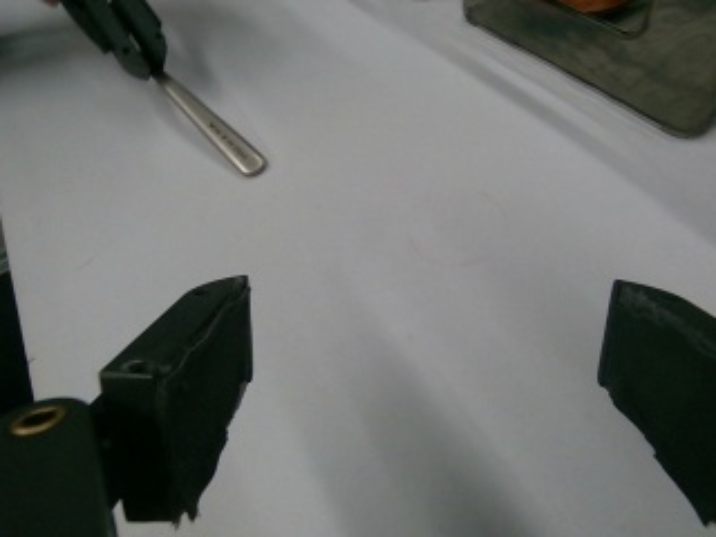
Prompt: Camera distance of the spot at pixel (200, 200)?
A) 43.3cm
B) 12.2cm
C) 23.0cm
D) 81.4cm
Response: C

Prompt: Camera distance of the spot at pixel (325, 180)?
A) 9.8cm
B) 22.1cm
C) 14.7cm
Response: B

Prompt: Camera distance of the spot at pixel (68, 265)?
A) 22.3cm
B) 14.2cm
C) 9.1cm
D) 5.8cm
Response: A

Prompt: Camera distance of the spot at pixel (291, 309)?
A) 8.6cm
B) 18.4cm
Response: B

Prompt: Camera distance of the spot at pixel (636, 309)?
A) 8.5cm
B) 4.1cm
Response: A

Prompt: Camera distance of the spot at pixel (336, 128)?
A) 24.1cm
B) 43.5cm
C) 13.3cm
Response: A

